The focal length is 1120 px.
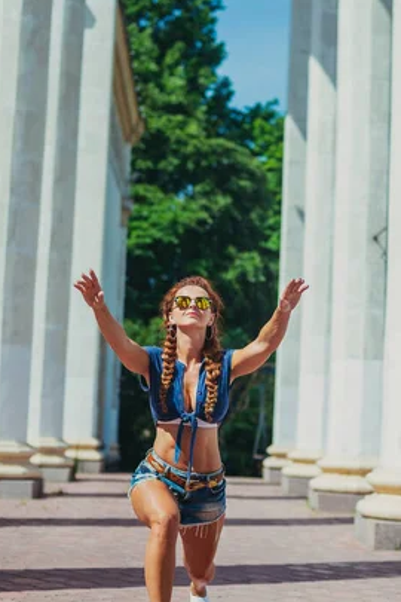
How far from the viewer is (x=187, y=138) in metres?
53.4

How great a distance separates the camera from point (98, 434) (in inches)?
1522

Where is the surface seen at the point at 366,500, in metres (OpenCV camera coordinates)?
(2.16, 2.60, 14.66)

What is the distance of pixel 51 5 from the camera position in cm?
2122

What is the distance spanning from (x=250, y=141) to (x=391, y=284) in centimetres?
4809

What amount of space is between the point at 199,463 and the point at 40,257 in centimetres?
1953

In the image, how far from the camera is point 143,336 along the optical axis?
49437mm

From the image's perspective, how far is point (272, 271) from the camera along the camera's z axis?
53.1m

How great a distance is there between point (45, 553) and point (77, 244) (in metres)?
22.0

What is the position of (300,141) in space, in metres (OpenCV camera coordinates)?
(2.99, -4.74, 33.41)

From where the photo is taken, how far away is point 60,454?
26.6 m

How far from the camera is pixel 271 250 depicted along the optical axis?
55899 millimetres

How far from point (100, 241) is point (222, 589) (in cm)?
2437

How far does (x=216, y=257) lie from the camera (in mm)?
52726

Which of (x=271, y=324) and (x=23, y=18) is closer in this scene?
(x=271, y=324)

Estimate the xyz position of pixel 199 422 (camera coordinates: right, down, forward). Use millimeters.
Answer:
(-5, 828, 7655)

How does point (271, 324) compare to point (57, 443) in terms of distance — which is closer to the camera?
point (271, 324)

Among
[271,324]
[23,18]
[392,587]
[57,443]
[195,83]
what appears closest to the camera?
[271,324]

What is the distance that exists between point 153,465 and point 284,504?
15765mm

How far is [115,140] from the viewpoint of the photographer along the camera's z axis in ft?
143

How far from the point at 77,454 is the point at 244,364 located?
2491 cm

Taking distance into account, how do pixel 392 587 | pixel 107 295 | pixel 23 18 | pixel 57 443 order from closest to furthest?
pixel 392 587 → pixel 23 18 → pixel 57 443 → pixel 107 295

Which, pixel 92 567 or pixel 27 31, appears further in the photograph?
pixel 27 31
